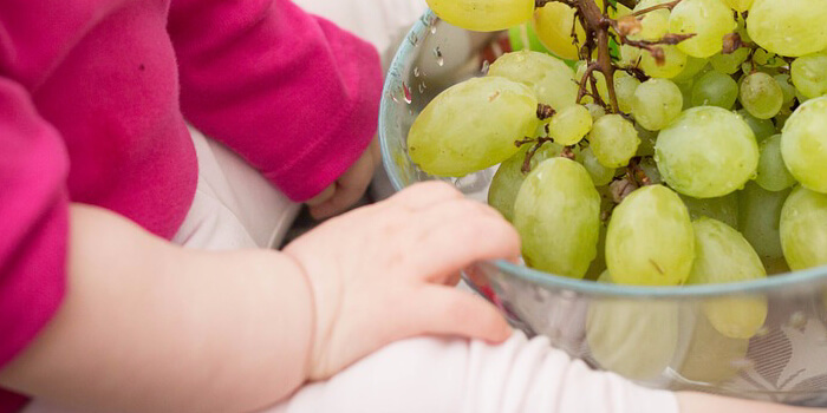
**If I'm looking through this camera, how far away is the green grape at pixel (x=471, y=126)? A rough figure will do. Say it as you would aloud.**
two hundred ninety-one millimetres

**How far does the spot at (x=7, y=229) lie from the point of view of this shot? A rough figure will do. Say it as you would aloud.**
two hundred forty-two millimetres

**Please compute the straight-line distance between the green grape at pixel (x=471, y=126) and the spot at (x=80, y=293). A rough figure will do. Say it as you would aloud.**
ninety-three millimetres

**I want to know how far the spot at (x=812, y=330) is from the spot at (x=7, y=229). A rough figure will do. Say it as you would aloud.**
one hundred fifty-nine millimetres

